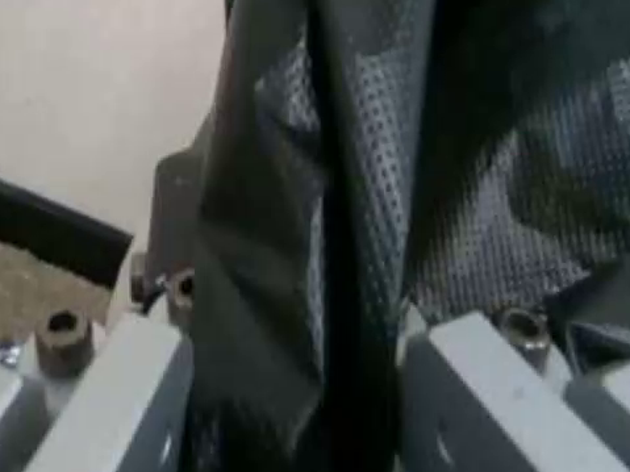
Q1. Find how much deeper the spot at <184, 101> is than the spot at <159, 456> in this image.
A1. ~45.1 centimeters

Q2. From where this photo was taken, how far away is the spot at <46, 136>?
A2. ~54.3 centimeters

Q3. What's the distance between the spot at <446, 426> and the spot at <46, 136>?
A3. ~52.4 centimeters

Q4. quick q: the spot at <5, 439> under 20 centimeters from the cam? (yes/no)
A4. Yes

